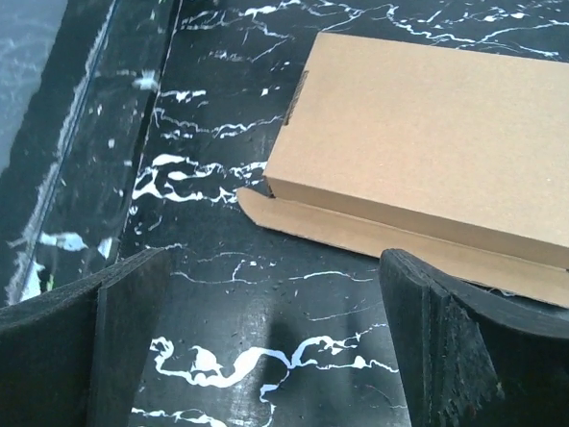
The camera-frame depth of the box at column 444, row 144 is 23.7 centimetres.
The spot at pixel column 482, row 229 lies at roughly 21.6 centimetres from the camera.
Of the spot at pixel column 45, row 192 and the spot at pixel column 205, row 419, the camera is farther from the spot at pixel column 45, row 192.
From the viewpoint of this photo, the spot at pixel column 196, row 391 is 23.5 centimetres away.
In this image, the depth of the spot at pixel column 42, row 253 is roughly 29.1 centimetres.
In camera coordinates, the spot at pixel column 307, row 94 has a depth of 26.9 centimetres.
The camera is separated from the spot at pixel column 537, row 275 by 22.4 centimetres.
